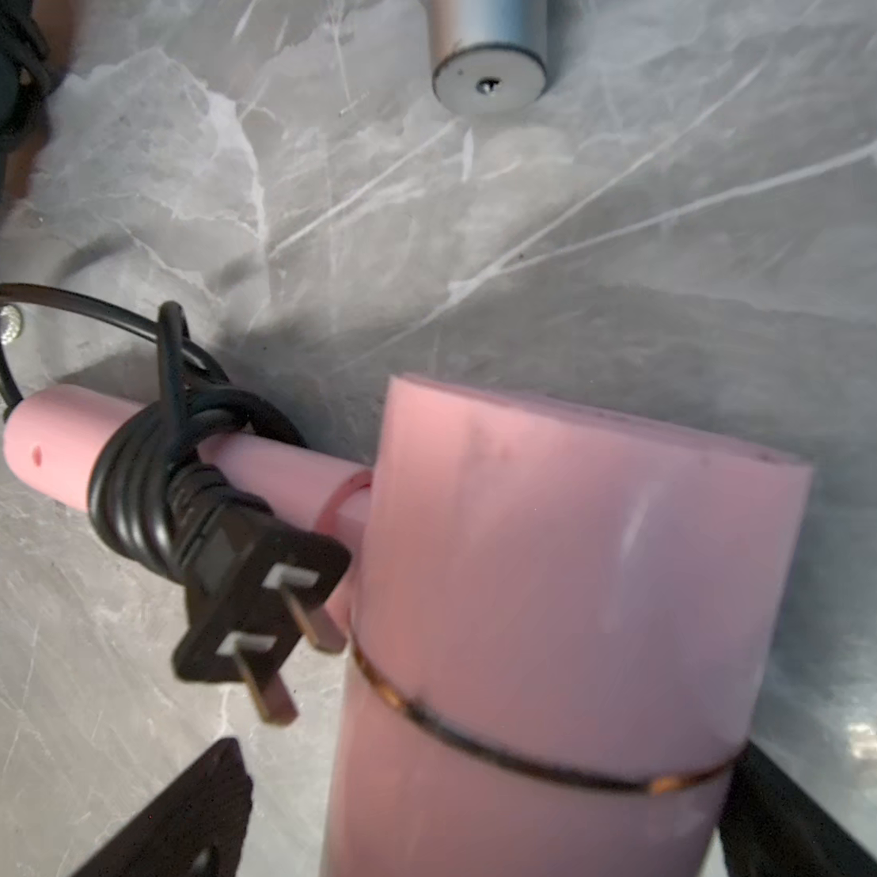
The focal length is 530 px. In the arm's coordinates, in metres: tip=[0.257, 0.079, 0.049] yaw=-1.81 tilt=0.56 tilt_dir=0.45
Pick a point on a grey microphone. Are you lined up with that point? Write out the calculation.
Grey microphone: at (488, 37)
Spot straight below the gripper: (483, 767)
Error right in the picture ≈ -0.006 m
Error up in the picture ≈ 0.128 m
Picture right, in the arm's axes = (cos(yaw), sin(yaw)) = (cos(-1.81), sin(-1.81)) = (-0.237, -0.972)
Picture up, in the arm's axes = (-sin(yaw), cos(yaw)) = (0.972, -0.237)
Move = error right × picture right + error up × picture up = -0.006 × (-0.237, -0.972) + 0.128 × (0.972, -0.237) = (0.126, -0.025) m
New position = tip + move = (0.257, 0.079) + (0.126, -0.025) = (0.383, 0.054) m
Distance to move = √(0.126² + (-0.025)²) = 0.128 m
Lined up (within 0.02 m)? 0.128 ≥ 0.02, so no
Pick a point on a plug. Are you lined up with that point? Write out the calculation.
Plug: at (261, 571)
Spot straight below the gripper: (483, 767)
Error right in the picture ≈ -0.028 m
Error up in the picture ≈ 0.035 m
Picture right, in the arm's axes = (cos(yaw), sin(yaw)) = (cos(-1.81), sin(-1.81)) = (-0.237, -0.972)
Picture up, in the arm's axes = (-sin(yaw), cos(yaw)) = (0.972, -0.237)
Move = error right × picture right + error up × picture up = -0.028 × (-0.237, -0.972) + 0.035 × (0.972, -0.237) = (0.041, 0.019) m
New position = tip + move = (0.257, 0.079) + (0.041, 0.019) = (0.298, 0.098) m
Distance to move = √(0.041² + 0.019²) = 0.045 m
Lined up (within 0.02 m)? 0.045 ≥ 0.02, so no
